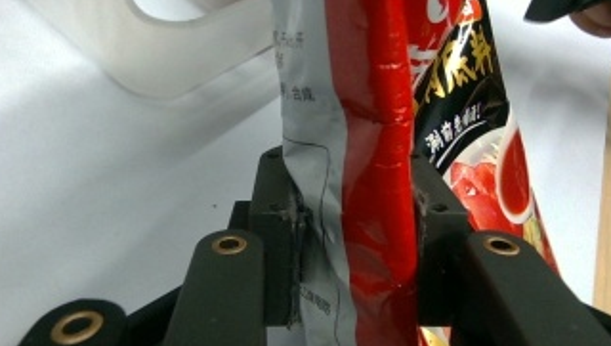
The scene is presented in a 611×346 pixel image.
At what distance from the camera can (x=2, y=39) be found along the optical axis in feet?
0.604

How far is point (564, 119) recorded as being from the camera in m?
0.319

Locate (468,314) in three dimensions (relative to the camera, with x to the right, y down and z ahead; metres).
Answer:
(0.029, 0.025, 0.073)

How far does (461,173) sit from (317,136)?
0.245 ft

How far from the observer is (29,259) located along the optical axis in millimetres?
137

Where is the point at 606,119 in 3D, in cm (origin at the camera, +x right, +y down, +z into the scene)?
(25.1, -4.5, 34.3)

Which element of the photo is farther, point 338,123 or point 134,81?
point 134,81

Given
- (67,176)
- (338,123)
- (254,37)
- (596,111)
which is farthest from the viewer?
(596,111)

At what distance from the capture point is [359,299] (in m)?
0.076

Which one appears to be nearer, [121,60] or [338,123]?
[338,123]

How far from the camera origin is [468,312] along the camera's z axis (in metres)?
0.073

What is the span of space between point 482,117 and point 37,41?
0.647ft

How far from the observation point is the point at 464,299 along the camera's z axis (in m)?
0.074

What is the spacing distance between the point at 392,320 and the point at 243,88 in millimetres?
167

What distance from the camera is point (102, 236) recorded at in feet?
0.491

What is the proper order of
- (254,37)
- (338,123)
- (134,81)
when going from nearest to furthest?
(338,123), (134,81), (254,37)

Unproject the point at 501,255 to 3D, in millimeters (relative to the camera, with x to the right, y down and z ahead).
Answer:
(33, 14, 70)

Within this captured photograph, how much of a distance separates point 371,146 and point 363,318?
3.3cm

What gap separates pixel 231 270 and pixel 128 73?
0.476ft

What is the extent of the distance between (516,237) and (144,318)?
2.56 inches

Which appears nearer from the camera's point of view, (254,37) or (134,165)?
(134,165)

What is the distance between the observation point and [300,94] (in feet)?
0.223

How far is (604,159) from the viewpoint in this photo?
306 mm
